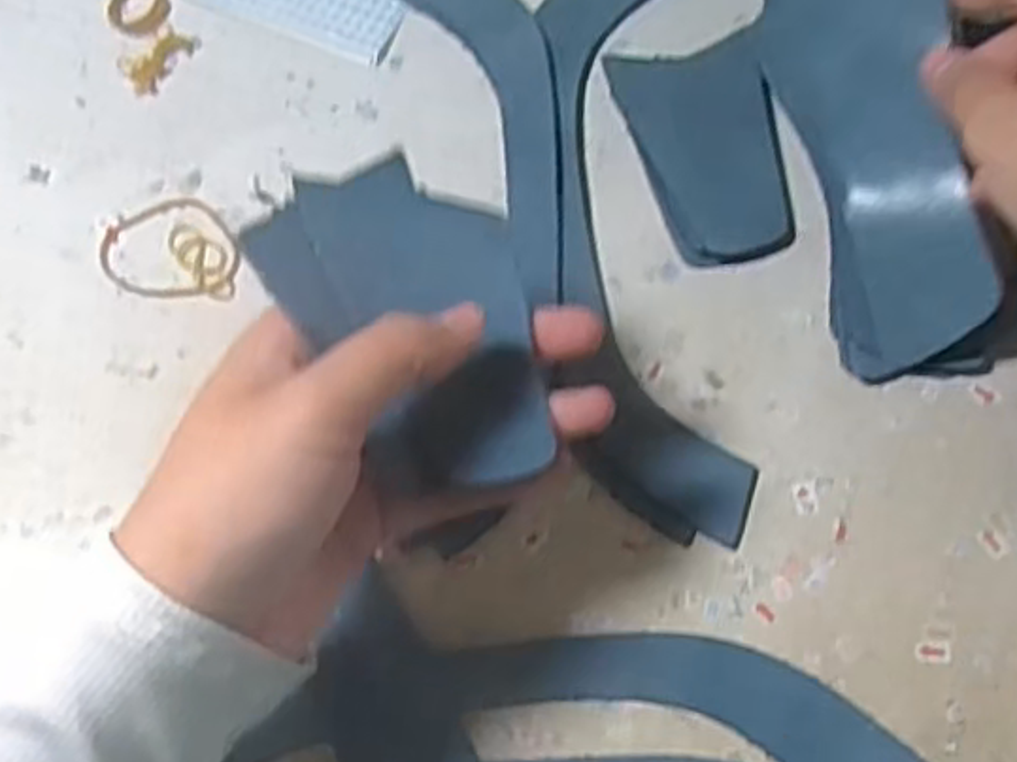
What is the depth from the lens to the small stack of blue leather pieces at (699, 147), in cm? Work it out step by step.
Edges: (682, 56), (732, 265)
True size parallel to the image plane ≈ 7.7 cm
Size in pixels = √((732 - 682)² + (265 - 56)²) = 215 px
Focal length ≈ 1150 px
Depth = focal length × true size / size in pixels = 1150 × 7.7 / 215 = 41.2 cm
